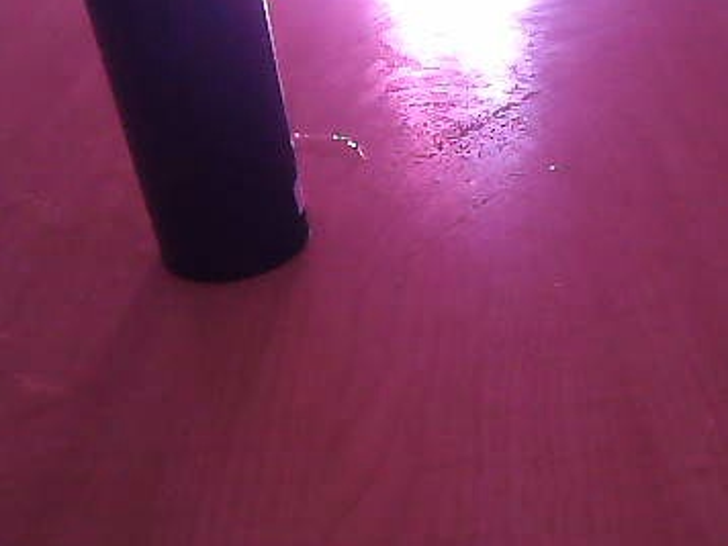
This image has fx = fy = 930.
<question>Which object lies further away from the lens, point 211,148 or point 534,29?</question>
<answer>point 534,29</answer>
<question>Which object lies further away from the lens, point 313,39 or point 7,183?</question>
<answer>point 313,39</answer>
<question>Which object lies further away from the lens, point 444,35 or point 724,140?</question>
<answer>point 444,35</answer>
<question>How far off is point 522,185 from whoever took this picture in inches? Digits only.</question>
<answer>16.5</answer>
